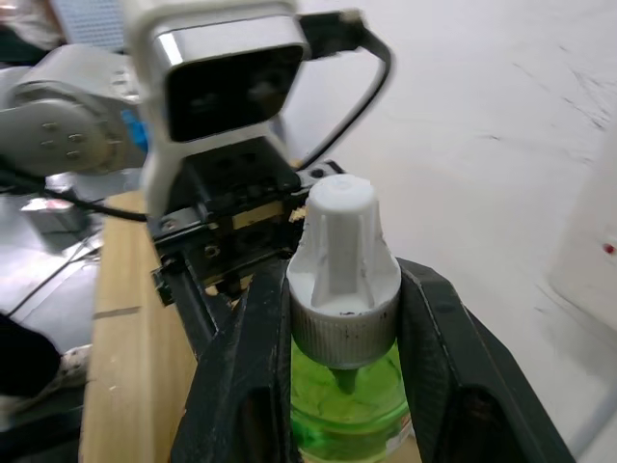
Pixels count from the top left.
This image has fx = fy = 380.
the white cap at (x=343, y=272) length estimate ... 4.5 cm
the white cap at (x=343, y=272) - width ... 2.5 cm
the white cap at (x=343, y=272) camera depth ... 8.0 cm
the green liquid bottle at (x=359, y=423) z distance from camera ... 9.6 cm
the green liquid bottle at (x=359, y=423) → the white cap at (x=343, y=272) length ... 4.4 cm
